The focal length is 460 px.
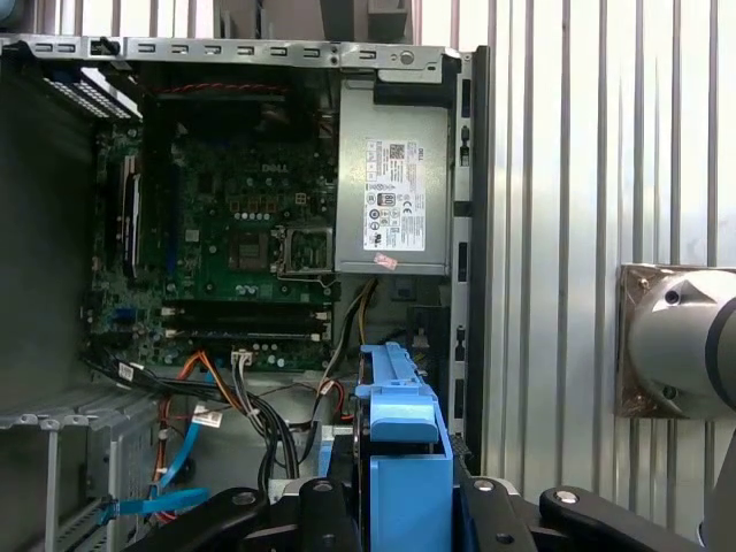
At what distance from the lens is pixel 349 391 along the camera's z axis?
1.475 feet

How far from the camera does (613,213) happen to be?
482 mm

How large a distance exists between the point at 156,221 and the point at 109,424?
0.593 feet

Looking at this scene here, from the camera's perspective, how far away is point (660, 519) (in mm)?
480

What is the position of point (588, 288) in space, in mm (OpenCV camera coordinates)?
(236, 7, 480)

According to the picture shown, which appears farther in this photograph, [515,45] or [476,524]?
[515,45]

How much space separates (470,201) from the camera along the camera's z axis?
30.9 centimetres

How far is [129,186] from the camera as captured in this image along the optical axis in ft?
1.288

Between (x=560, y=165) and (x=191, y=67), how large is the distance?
370 mm

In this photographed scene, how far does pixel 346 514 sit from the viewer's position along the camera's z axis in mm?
98

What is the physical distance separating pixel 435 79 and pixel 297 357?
281 mm

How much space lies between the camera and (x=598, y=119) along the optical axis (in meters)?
0.484

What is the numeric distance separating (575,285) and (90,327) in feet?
1.632

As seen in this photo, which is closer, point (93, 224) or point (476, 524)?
point (476, 524)

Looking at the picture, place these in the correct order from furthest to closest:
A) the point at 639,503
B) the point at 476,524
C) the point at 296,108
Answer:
the point at 639,503
the point at 296,108
the point at 476,524

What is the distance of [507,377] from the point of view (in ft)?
1.566

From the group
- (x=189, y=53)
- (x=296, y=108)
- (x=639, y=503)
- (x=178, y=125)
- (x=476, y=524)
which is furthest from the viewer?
(x=639, y=503)

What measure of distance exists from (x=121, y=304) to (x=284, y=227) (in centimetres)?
18.1

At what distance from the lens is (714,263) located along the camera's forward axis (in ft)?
1.587

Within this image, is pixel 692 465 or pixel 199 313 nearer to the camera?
pixel 199 313

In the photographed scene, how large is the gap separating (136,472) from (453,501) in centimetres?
32.8

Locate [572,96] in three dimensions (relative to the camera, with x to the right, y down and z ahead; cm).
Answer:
(22.1, -19.8, 48.4)

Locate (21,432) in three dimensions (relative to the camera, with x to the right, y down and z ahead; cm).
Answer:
(-27.0, 11.9, 35.4)
